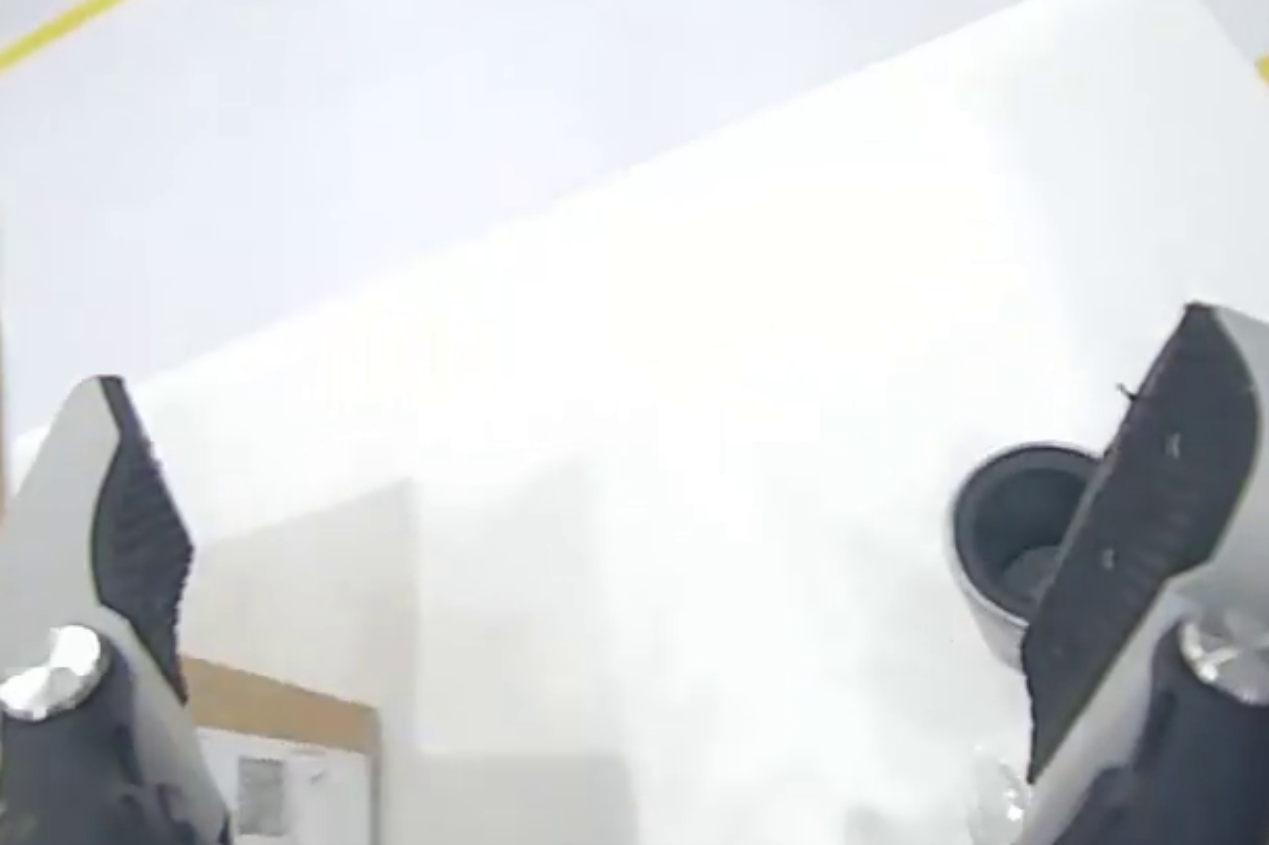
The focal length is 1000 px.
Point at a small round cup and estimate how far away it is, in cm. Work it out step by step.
Position in the image: (1012, 532)
Edge pixels: (976, 614), (1039, 444)
Span in pixels = √((1039 − 976)² + (614 − 444)²) = 181 px
Real span ≈ 4.8 cm
Distance = focal length × real span / span in pixels = 1000 × 4.8 / 181 = 26.5 cm
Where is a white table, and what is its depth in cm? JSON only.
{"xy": [707, 254], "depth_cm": 42.8}
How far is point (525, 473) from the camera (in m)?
0.414
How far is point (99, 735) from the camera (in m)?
0.076
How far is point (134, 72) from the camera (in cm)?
223.5
